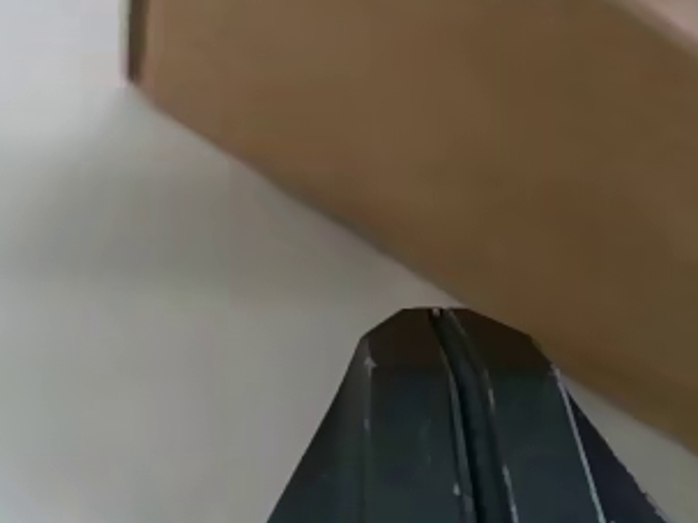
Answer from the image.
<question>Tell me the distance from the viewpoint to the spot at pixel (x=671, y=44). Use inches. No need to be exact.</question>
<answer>about 3 in</answer>
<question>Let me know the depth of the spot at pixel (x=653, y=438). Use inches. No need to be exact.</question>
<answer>about 4 in</answer>
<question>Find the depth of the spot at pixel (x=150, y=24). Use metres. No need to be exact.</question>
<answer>about 0.11 m</answer>
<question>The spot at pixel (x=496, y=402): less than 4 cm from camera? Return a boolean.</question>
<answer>false</answer>
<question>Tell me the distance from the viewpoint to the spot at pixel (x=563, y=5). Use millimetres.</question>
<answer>about 72 mm</answer>
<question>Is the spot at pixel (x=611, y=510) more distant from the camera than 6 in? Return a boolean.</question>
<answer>false</answer>
